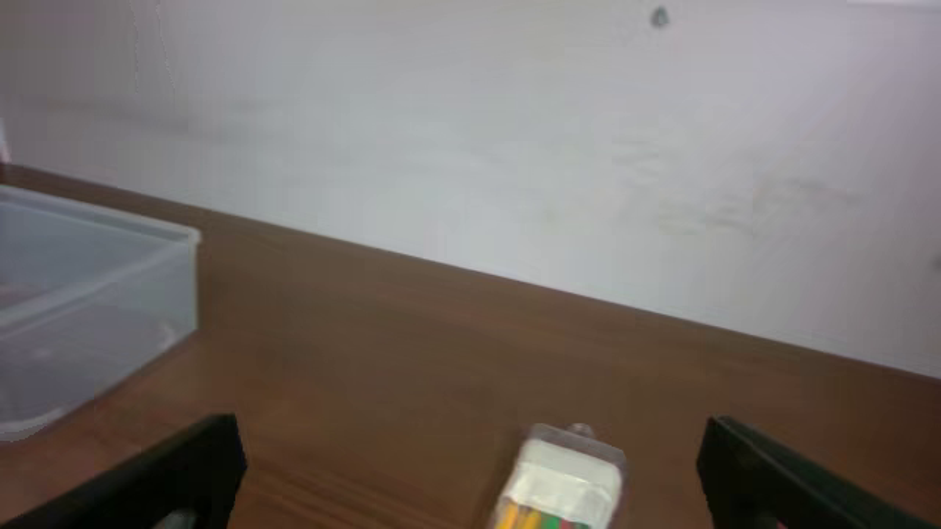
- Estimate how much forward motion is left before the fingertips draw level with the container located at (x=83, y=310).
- 20.6 centimetres
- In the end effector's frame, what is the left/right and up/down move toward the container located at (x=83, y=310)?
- 26.3 centimetres left, then 9.3 centimetres down
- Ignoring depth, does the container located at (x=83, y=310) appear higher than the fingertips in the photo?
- yes
